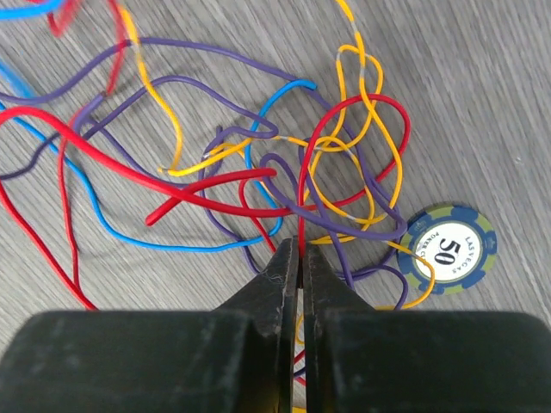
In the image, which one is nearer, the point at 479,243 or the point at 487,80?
the point at 487,80

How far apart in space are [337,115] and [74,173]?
0.342 feet

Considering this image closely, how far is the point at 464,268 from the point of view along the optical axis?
0.484 feet

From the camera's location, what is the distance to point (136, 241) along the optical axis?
15.8 cm

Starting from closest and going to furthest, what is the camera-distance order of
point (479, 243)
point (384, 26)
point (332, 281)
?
point (332, 281) → point (384, 26) → point (479, 243)

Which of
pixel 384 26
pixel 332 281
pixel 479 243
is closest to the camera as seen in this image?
pixel 332 281

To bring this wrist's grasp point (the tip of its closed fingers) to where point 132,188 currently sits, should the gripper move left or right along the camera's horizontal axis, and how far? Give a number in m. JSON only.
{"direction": "left", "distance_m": 0.066}

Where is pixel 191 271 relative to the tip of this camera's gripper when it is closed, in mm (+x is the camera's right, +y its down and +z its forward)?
(-46, 11, 14)

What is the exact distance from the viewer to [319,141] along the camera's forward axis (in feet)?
0.437

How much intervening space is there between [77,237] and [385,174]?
129 mm

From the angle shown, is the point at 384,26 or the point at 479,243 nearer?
the point at 384,26

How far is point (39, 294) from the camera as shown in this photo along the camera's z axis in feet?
0.575

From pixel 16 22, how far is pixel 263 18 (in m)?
0.084

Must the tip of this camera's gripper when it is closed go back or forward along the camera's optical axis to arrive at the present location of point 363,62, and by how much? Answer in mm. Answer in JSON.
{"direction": "back", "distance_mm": 25}

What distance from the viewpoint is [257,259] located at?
0.158 m

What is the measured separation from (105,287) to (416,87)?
15.3 centimetres

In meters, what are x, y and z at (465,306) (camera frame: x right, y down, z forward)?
(0.083, 0.044, 0.155)

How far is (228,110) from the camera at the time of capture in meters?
0.137

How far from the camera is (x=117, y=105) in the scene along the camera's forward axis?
141 millimetres

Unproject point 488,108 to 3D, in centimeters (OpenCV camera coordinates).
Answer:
(7.6, -3.5, 12.6)

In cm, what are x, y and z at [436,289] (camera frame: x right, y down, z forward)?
(6.9, 3.5, 15.2)

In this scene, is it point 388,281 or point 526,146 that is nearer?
point 526,146

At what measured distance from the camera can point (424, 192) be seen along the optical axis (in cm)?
13.9

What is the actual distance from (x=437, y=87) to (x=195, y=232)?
0.353 feet

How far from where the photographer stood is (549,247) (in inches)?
5.57

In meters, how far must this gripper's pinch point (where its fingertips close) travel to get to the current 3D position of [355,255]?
0.023

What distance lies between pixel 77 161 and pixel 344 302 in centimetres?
11.9
